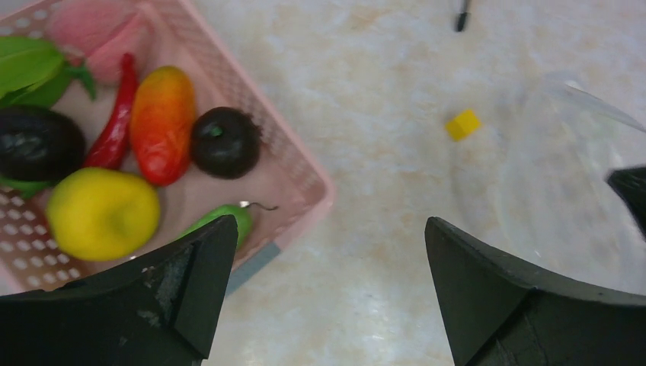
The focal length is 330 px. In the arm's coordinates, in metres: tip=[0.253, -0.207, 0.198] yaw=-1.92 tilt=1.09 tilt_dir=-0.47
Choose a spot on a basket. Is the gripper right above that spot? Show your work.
Basket: at (289, 153)
Spot straight below the gripper: (296, 236)
Error right in the picture: about -0.005 m
Error up in the picture: about 0.073 m
Picture right, in the arm's axes = (cos(yaw), sin(yaw)) = (cos(-1.92), sin(-1.92)) = (-0.342, -0.940)
Picture up, in the arm's axes = (-sin(yaw), cos(yaw)) = (0.940, -0.342)
Move = error right * picture right + error up * picture up = -0.005 * (-0.342, -0.940) + 0.073 * (0.940, -0.342) = (0.070, -0.020) m
Target = tip + move = (0.253, -0.207) + (0.070, -0.020) = (0.323, -0.227) m
Distance to move = sqrt(0.070^2 + (-0.020)^2) = 0.073 m
Lined up (within 0.02 m)? 0.073 >= 0.02, so no
